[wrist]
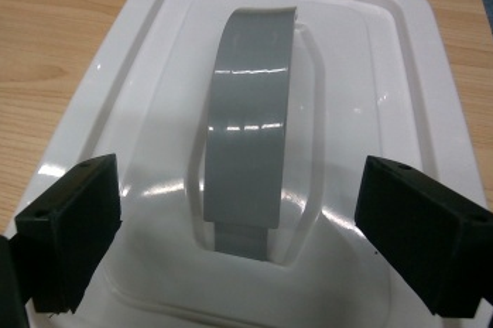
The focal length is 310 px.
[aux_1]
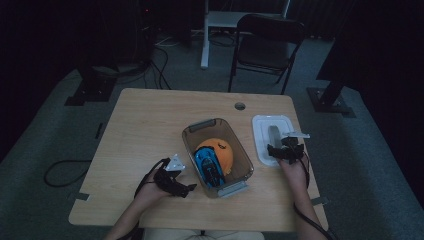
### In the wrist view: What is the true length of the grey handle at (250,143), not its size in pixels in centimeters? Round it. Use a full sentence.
In real life, the grey handle at (250,143) is about 9 cm long.

